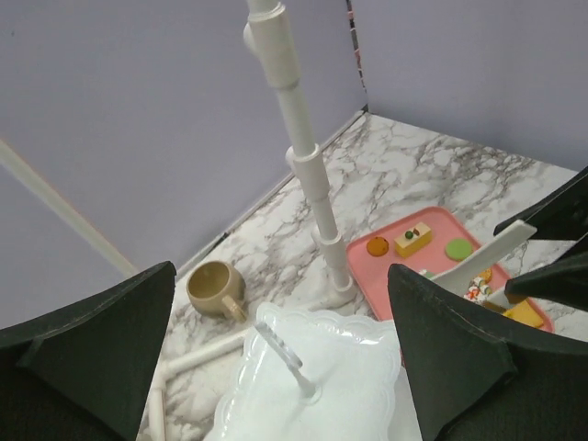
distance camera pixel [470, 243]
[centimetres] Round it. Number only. 64
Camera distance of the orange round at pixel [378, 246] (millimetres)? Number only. 685
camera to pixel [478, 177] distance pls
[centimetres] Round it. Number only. 74
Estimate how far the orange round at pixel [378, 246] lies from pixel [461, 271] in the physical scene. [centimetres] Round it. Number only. 35
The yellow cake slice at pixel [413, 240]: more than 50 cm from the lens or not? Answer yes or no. Yes
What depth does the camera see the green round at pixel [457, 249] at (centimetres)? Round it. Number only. 63
